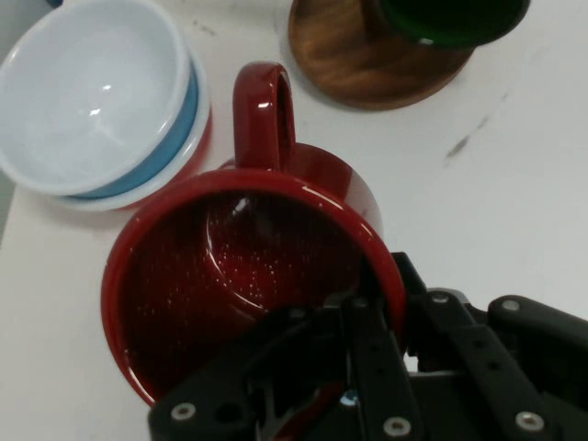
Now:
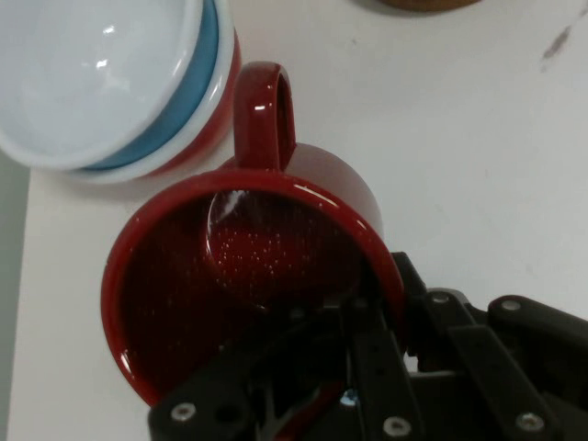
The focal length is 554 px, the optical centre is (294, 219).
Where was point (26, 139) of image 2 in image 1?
[23, 166]
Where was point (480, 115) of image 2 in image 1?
[395, 194]
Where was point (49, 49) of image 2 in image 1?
[52, 95]
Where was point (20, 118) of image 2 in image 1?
[20, 148]
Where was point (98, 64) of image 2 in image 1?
[92, 112]
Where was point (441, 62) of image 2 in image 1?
[370, 149]
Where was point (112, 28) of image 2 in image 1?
[109, 86]
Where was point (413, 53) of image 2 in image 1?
[350, 139]
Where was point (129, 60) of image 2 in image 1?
[118, 112]
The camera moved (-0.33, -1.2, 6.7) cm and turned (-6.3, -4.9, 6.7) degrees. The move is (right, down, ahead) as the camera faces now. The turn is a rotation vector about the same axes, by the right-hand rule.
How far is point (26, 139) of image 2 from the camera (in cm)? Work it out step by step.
In image 1: (23, 166)
Lens distortion: small
Corrected for the turn = (23, 166) rotated by (6.3, 4.9, -6.7) degrees = (69, 136)
Shift in x = 69 − 26 = 43 px
Pixels from centre = 69 − 294 = -225 px
Depth = (focal length × move right − pixels from centre × move ahead) / shift = (554 × (-0.33) − (-225) × 6.7) / 43 = (-182.82 − (-1507.5)) / 43 = 1324.68 / 43 = 30.8 cm
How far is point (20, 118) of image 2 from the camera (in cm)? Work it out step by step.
In image 1: (20, 148)
Lens distortion: small
Corrected for the turn = (20, 148) rotated by (6.3, 4.9, -6.7) degrees = (63, 118)
Shift in x = 63 − 20 = 43 px
Pixels from centre = 63 − 294 = -231 px
Depth = (focal length × move right − pixels from centre × move ahead) / shift = (554 × (-0.33) − (-231) × 6.7) / 43 = (-182.82 − (-1547.7)) / 43 = 1364.88 / 43 = 31.7 cm
